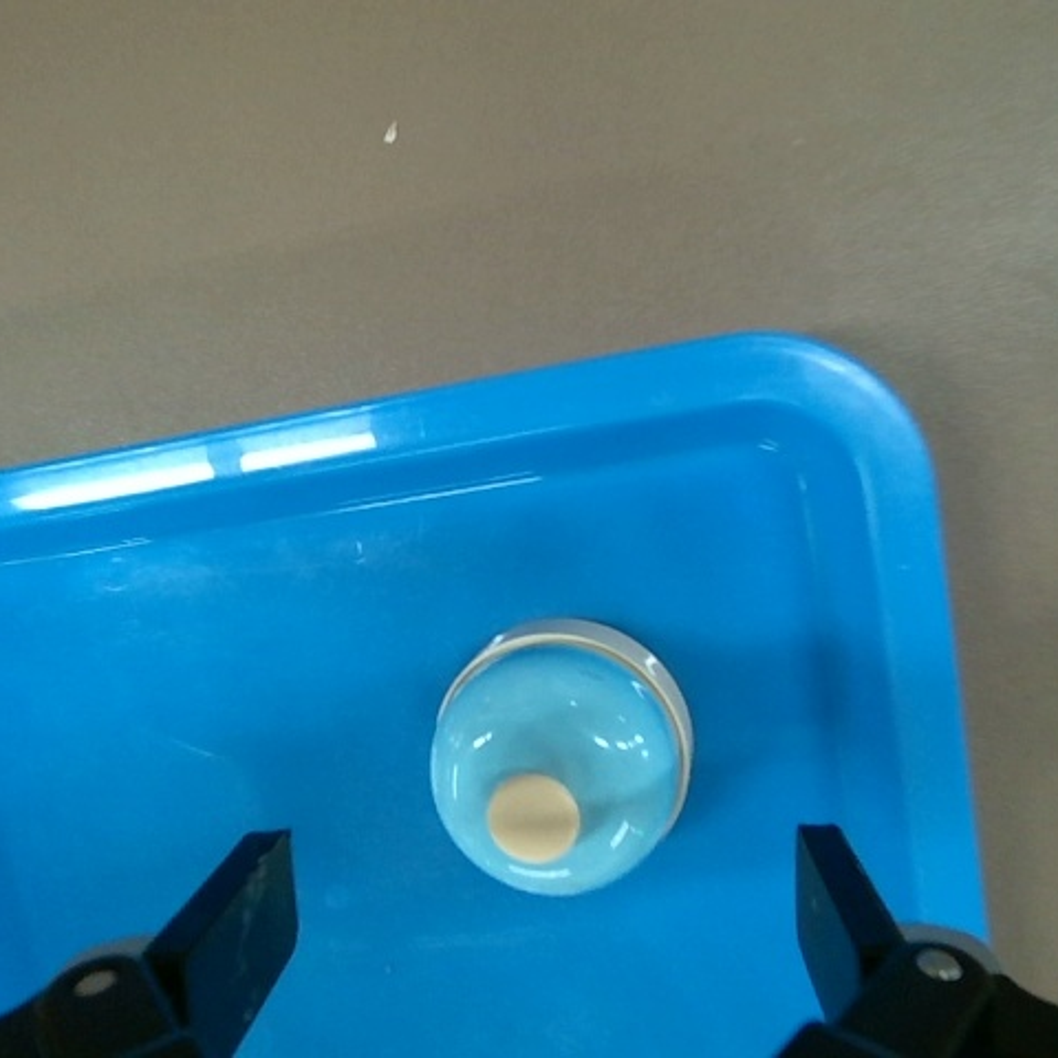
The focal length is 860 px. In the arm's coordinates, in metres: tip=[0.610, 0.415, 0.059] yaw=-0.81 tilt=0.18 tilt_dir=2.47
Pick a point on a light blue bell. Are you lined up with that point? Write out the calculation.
Light blue bell: pixel (558, 759)
Spot straight below the gripper: (562, 805)
Offset right in the image ~ -0.002 m
Offset up in the image ~ 0.007 m
Image right, in the arm's axes = (cos(yaw), sin(yaw)) = (cos(-0.81), sin(-0.81)) = (0.689, -0.724)
Image up, in the arm's axes = (-sin(yaw), cos(yaw)) = (0.724, 0.689)
Move = offset right * image right + offset up * image up = -0.002 * (0.689, -0.724) + 0.007 * (0.724, 0.689) = (0.004, 0.006) m
New position = tip + move = (0.610, 0.415) + (0.004, 0.006) = (0.614, 0.421) m
Distance to move = sqrt(0.004**2 + 0.006**2) = 0.007 m
Lined up (within 0.02 m)? 0.007 < 0.02, so yes
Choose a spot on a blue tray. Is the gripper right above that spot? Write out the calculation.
Blue tray: pixel (882, 552)
Spot straight below the gripper: (562, 805)
Offset right in the image ~ 0.065 m
Offset up in the image ~ 0.053 m
Image right, in the arm's axes = (cos(yaw), sin(yaw)) = (cos(-0.81), sin(-0.81)) = (0.689, -0.724)
Image up, in the arm's axes = (-sin(yaw), cos(yaw)) = (0.724, 0.689)
Move = offset right * image right + offset up * image up = 0.065 * (0.689, -0.724) + 0.053 * (0.724, 0.689) = (0.083, -0.011) m
New position = tip + move = (0.610, 0.415) + (0.083, -0.011) = (0.693, 0.404) m
Distance to move = sqrt(0.083**2 + (-0.011)**2) = 0.084 m
Lined up (within 0.02 m)? 0.084 >= 0.02, so no
